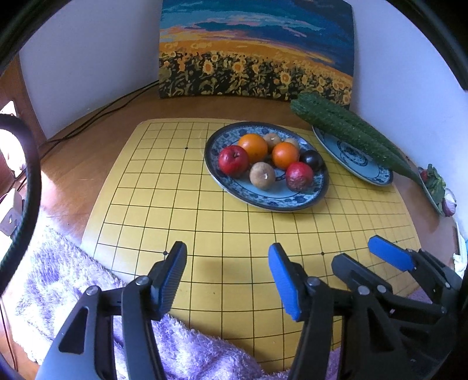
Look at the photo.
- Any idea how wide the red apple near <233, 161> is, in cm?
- 3.0 cm.
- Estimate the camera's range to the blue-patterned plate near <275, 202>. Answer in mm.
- 168 mm.
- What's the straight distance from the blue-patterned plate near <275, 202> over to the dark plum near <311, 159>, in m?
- 0.072 m.
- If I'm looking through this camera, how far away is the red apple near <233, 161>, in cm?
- 16.1 cm.
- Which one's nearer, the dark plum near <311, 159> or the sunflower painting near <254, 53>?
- The dark plum.
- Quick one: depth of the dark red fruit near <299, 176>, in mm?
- 162 mm.
